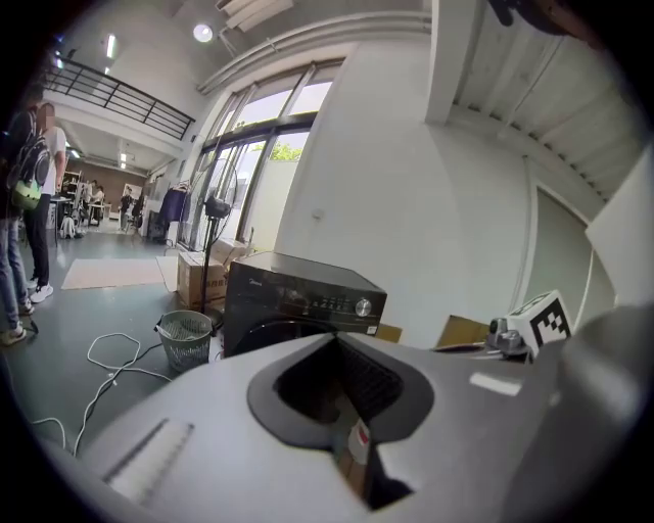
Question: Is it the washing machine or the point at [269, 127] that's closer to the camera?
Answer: washing machine

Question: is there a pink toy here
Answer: nope

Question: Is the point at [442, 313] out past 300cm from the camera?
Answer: nope

